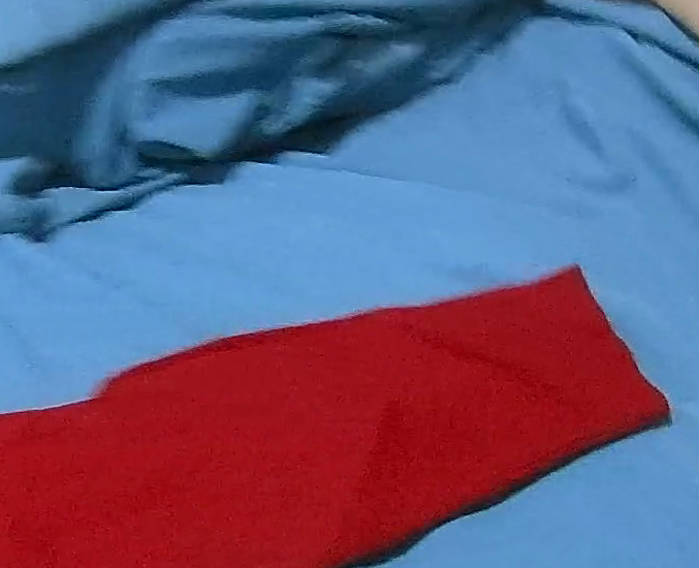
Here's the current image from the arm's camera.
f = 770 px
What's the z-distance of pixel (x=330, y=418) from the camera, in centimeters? About 26.2 centimeters.
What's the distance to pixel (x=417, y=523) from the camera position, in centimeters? About 22.2 centimeters.
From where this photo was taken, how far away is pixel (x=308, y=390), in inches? About 10.8 inches.
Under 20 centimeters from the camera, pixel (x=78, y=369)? Nope.
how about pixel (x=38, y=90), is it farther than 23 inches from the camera Nope.
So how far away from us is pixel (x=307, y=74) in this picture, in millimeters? About 498 millimeters.
